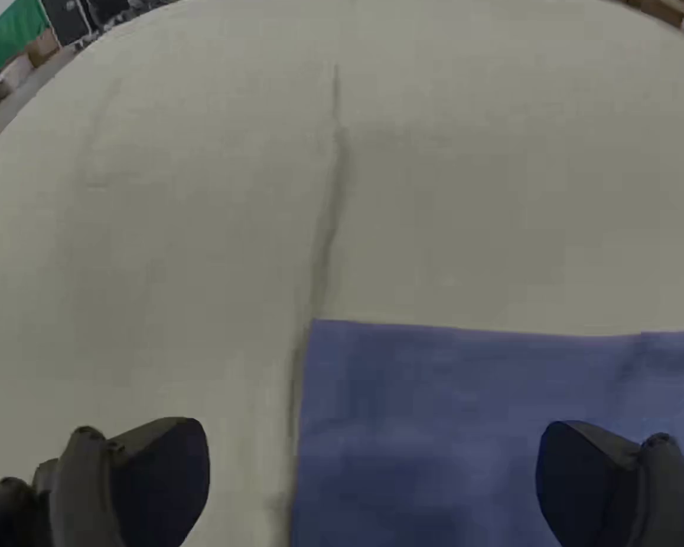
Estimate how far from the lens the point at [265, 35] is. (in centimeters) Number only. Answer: 42.7
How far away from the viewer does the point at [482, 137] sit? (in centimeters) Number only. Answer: 23.4
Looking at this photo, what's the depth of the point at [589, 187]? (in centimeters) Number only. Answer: 19.4
